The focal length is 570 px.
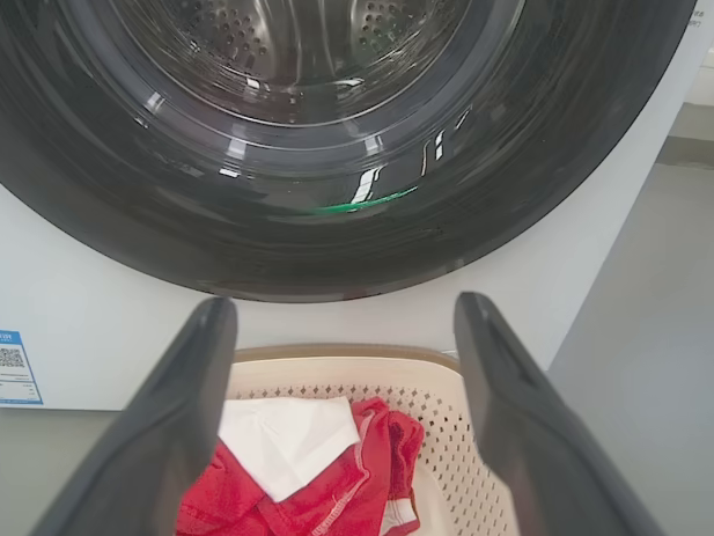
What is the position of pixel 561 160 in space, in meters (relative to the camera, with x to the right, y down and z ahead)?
(0.153, -0.080, 0.416)

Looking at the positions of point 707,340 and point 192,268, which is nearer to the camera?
point 192,268

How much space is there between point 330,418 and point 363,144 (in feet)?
0.763

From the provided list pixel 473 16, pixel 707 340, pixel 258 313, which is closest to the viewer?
pixel 473 16

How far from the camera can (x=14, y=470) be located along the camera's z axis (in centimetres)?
51.4

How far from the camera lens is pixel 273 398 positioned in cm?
49.1

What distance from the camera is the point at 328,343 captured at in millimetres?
559

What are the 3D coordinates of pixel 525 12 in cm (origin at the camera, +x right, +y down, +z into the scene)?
(11.6, -17.5, 37.7)

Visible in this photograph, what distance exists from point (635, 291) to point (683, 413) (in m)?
0.259

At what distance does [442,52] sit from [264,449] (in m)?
0.336

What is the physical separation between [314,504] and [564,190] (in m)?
0.321

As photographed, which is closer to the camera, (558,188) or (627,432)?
(558,188)

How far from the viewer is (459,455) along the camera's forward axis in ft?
1.844

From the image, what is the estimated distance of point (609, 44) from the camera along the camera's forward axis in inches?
14.57

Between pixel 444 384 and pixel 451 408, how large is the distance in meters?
0.029

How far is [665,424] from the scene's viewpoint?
754mm

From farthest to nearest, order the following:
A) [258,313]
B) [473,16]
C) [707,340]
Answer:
[707,340], [258,313], [473,16]

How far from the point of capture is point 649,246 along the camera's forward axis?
1.102m

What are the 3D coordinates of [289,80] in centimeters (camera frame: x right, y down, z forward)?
(-5.0, -14.2, 41.9)

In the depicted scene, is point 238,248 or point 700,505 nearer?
point 238,248

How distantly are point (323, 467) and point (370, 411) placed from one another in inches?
3.38

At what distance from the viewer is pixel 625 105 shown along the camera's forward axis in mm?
386

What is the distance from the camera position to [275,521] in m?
0.447
